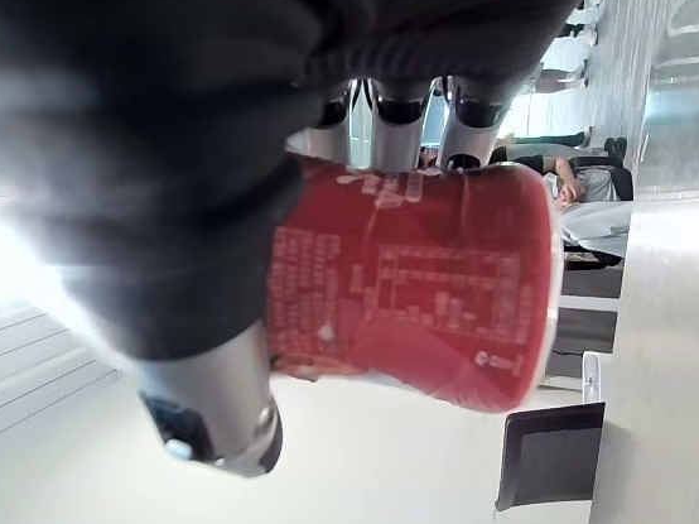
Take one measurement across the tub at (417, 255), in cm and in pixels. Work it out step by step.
Physical span ≈ 5.2 cm
Edge pixels: (404, 383), (426, 172)
Apparent span = sqrt((426 - 404)^2 + (383 - 172)^2) = 212 px
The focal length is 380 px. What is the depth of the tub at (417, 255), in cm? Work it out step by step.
Depth = focal length * physical span / apparent span = 380 * 5.2 / 212 = 9.3 cm
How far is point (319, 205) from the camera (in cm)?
9.2
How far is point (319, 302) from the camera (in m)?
0.091
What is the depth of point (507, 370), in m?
0.087
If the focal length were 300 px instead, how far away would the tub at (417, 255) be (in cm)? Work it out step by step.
Depth = focal length * physical span / apparent span = 300 * 5.2 / 212 = 7.4 cm
